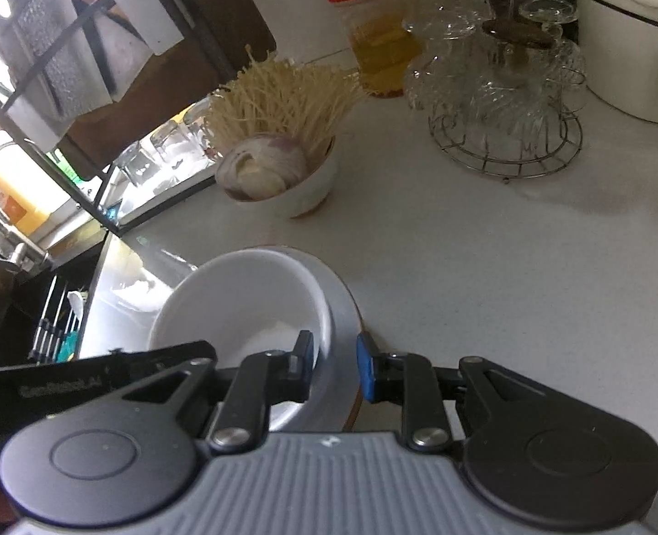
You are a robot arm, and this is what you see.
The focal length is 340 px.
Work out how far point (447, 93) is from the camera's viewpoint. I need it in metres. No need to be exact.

0.24

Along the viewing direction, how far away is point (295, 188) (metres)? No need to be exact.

0.26

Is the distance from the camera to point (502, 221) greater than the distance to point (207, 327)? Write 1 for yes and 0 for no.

1

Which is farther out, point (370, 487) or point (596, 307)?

point (596, 307)

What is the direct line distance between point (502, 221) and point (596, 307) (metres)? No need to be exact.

0.11

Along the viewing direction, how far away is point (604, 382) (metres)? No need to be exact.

0.16

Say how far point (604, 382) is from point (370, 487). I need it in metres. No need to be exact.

0.22

